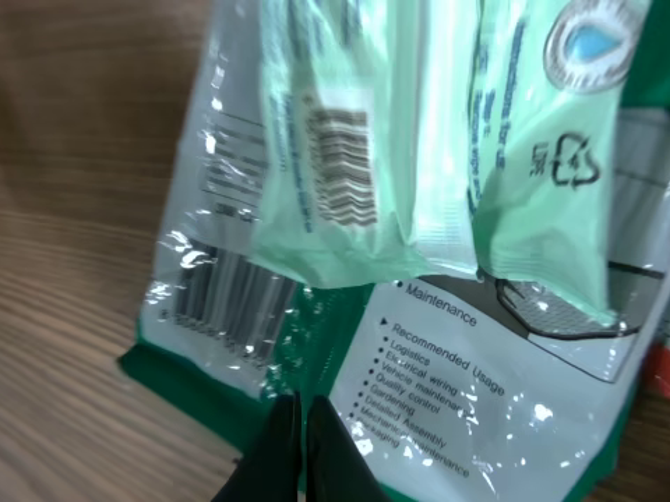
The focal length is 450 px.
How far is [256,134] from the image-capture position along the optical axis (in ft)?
0.383

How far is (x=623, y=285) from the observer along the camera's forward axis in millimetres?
88

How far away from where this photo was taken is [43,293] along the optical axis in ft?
0.661

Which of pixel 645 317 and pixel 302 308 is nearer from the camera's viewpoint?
pixel 645 317

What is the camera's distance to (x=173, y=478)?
0.619 ft

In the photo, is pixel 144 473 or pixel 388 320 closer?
pixel 388 320

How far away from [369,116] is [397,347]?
0.064 meters

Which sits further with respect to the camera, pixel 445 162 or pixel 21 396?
pixel 21 396

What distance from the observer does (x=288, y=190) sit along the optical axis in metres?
0.090

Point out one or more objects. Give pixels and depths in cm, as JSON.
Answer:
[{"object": "black striped barcode", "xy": [342, 175], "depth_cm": 8.6}, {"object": "packet", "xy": [461, 363], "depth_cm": 11.1}]

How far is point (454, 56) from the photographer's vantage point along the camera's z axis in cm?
7.3

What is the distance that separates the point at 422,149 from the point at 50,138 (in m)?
0.167

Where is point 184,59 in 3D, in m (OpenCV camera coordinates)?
(-0.049, -0.062, 0.142)

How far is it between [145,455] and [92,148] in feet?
0.438

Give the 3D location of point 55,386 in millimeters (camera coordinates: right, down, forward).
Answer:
(-139, 68, 214)

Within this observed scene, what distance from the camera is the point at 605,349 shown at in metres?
0.093

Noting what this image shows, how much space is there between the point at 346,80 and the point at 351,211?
2.4 cm

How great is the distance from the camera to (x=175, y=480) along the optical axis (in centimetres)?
18.9
